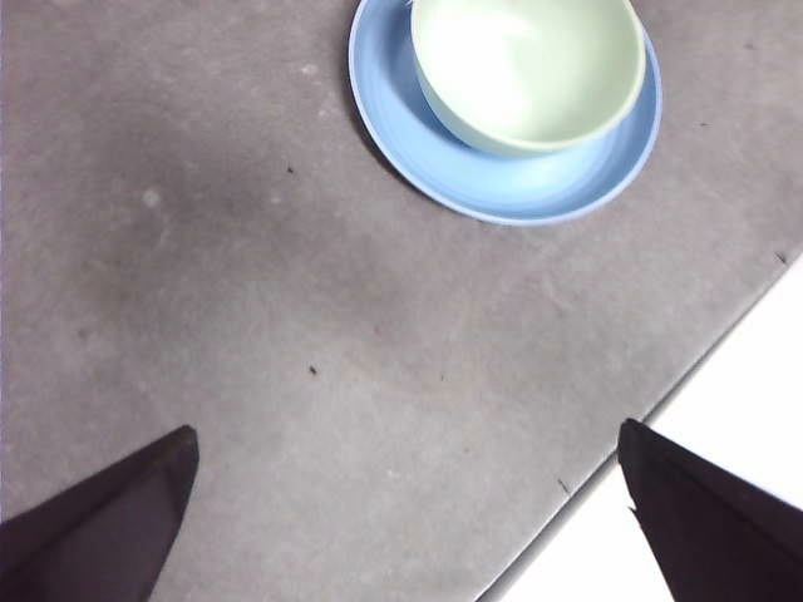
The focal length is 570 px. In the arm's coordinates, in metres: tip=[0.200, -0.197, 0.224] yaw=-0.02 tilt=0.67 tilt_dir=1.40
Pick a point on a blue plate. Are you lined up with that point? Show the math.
Blue plate: pixel (556, 187)
Spot straight below the gripper: (369, 464)
Gap right in the image ~ 0.117 m
Gap up in the image ~ 0.171 m
Image right, in the arm's axes = (cos(yaw), sin(yaw)) = (cos(-0.02), sin(-0.02)) = (1.000, -0.020)
Image up, in the arm's axes = (-sin(yaw), cos(yaw)) = (0.020, 1.000)
Move = gap right * image right + gap up * image up = 0.117 * (1.000, -0.020) + 0.171 * (0.020, 1.000) = (0.120, 0.169) m
New position = tip + move = (0.200, -0.197) + (0.120, 0.169) = (0.320, -0.028) m
Distance to move = sqrt(0.120**2 + 0.169**2) = 0.207 m
Lined up (within 0.02 m)? 0.207 >= 0.02, so no
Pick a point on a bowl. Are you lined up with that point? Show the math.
Bowl: pixel (525, 78)
Spot straight below the gripper: (369, 464)
Gap right in the image ~ 0.100 m
Gap up in the image ~ 0.251 m
Image right, in the arm's axes = (cos(yaw), sin(yaw)) = (cos(-0.02), sin(-0.02)) = (1.000, -0.020)
Image up, in the arm's axes = (-sin(yaw), cos(yaw)) = (0.020, 1.000)
Move = gap right * image right + gap up * image up = 0.100 * (1.000, -0.020) + 0.251 * (0.020, 1.000) = (0.105, 0.249) m
New position = tip + move = (0.200, -0.197) + (0.105, 0.249) = (0.305, 0.052) m
Distance to move = sqrt(0.105**2 + 0.249**2) = 0.270 m
Lined up (within 0.02 m)? 0.270 >= 0.02, so no
